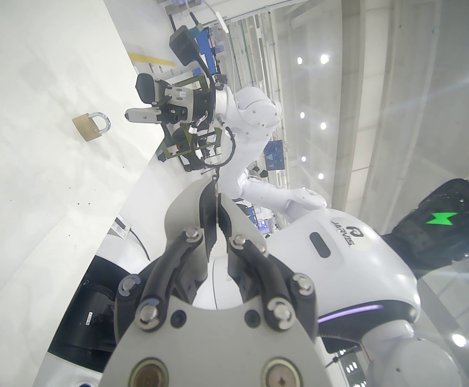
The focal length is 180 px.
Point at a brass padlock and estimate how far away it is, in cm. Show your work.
Position in the image: (87, 127)
Endpoints: (88, 113), (97, 137)
Apparent span = √((97 − 88)² + (137 − 113)²) = 26 px
Real span ≈ 4.6 cm
Distance = focal length × real span ÷ apparent span = 180 × 4.6 ÷ 26 = 31.8 cm
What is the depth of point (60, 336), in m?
0.46
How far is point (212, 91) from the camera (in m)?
0.31
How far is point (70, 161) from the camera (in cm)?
28.7
